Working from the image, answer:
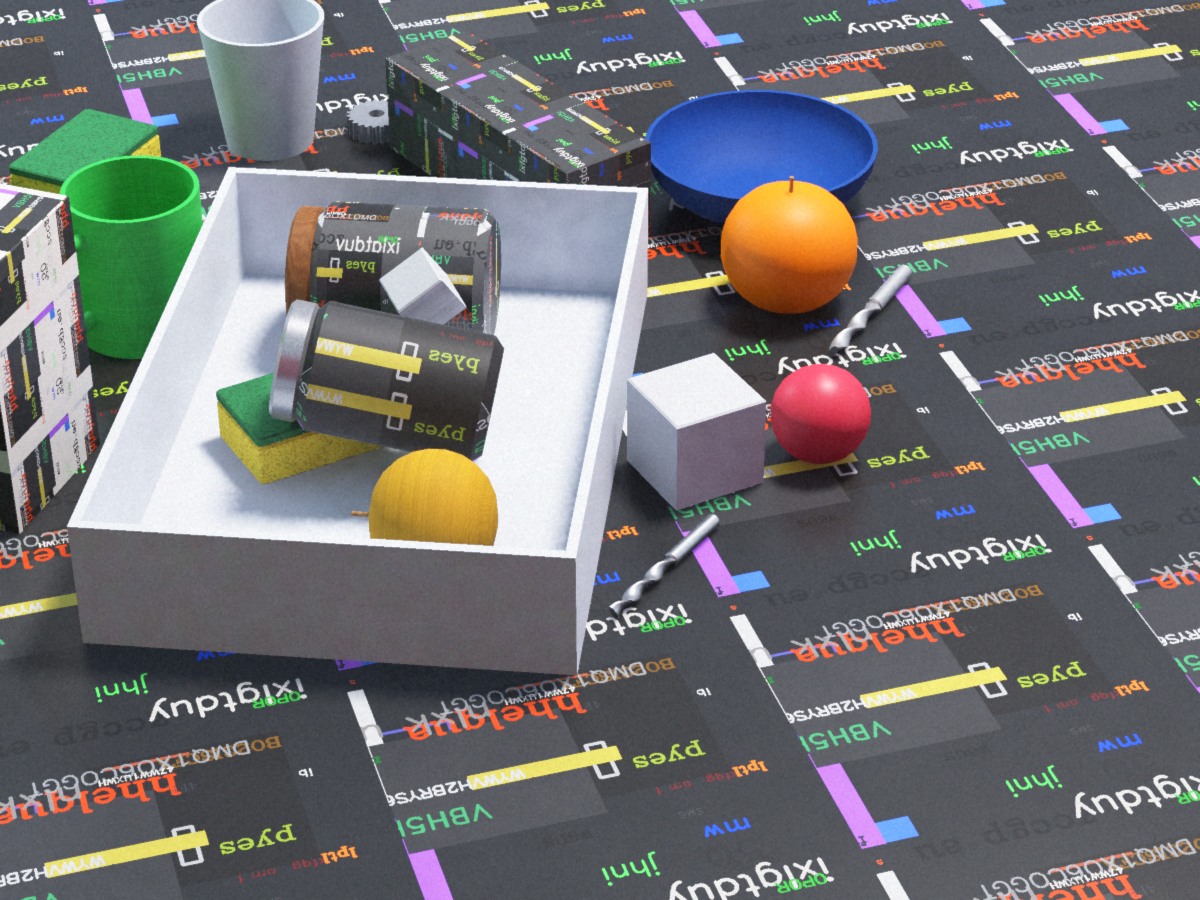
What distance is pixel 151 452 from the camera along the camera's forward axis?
62.29 inches

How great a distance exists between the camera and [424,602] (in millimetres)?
1445

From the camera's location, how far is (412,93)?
1879mm

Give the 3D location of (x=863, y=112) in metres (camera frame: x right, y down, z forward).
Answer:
(0.183, -0.234, 1.971)

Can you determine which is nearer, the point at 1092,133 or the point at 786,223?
the point at 786,223

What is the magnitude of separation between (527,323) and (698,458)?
0.703ft

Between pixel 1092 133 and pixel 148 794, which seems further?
pixel 1092 133

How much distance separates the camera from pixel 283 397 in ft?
5.077

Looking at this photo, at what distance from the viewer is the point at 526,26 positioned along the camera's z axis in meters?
2.085

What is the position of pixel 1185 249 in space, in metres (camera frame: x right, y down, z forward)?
(0.374, -0.128, 1.815)

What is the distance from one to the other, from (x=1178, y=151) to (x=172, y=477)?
74.1 centimetres

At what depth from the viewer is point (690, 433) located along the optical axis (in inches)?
61.19

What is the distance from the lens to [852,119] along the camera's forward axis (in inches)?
73.85

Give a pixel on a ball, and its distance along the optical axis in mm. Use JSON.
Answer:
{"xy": [820, 414], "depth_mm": 1580}

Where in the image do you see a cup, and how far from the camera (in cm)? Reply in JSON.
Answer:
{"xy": [264, 73], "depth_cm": 187.0}

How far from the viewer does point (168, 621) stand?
1.470 m

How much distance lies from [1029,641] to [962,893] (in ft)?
0.647

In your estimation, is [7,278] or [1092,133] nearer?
[7,278]

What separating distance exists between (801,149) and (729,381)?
1.180 ft
